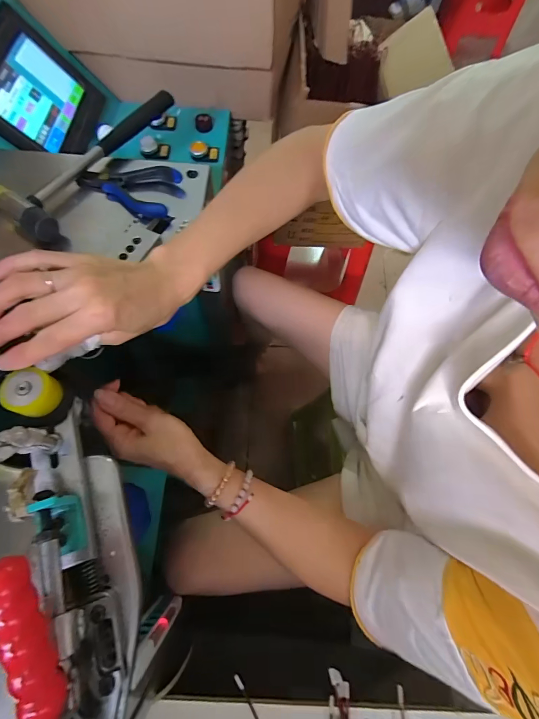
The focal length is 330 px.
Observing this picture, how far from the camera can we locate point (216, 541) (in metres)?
0.433

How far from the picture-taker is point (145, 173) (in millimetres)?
383

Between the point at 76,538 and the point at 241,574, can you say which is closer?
the point at 76,538

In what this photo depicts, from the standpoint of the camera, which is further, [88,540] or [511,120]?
[88,540]

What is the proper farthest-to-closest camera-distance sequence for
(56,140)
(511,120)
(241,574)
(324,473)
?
1. (324,473)
2. (56,140)
3. (241,574)
4. (511,120)

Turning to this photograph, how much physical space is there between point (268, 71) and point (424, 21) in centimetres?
40.2

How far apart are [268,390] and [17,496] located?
86.4 centimetres

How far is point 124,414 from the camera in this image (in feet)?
1.129

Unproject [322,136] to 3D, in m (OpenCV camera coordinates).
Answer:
(0.055, -0.236, 0.352)

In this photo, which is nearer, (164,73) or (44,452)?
(44,452)

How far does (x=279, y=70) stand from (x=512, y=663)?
73.8 centimetres

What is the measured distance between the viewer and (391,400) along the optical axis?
1.266 feet

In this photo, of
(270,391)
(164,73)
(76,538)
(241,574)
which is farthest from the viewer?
(270,391)

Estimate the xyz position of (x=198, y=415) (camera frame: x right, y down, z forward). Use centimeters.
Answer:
(-22.2, 17.5, 103.2)

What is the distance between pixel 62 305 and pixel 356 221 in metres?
0.276

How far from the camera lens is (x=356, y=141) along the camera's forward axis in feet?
0.972

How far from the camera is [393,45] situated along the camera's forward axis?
27.27 inches

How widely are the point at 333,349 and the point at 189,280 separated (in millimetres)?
367

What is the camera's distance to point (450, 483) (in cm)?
26.1

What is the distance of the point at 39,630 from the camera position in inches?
7.02

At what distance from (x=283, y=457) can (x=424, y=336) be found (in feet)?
2.425

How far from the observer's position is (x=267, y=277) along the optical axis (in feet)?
2.142

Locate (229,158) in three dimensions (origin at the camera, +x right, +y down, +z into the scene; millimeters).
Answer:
(-82, -409, 674)
